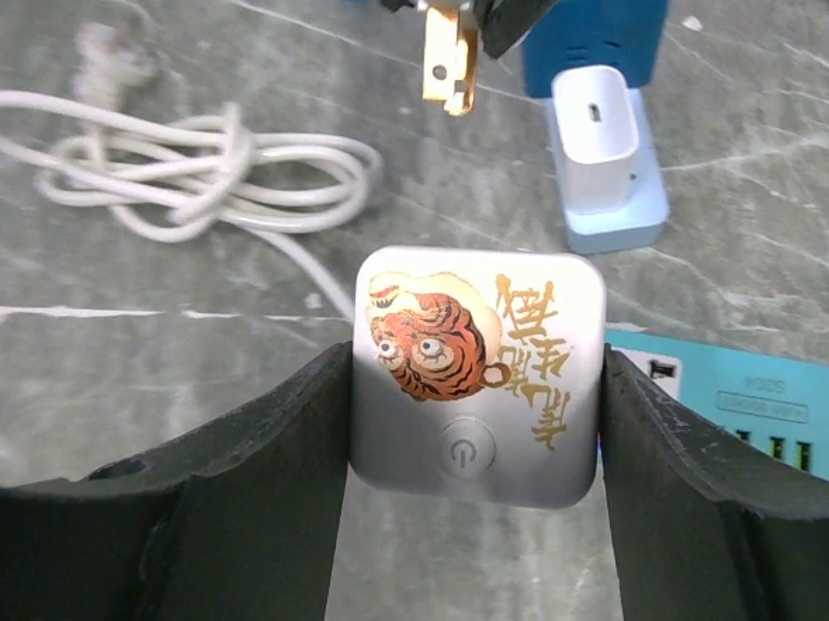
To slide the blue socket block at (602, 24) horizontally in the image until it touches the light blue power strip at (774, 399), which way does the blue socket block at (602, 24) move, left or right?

right

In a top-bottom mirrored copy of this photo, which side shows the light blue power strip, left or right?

right

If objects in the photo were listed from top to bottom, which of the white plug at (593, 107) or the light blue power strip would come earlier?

the white plug

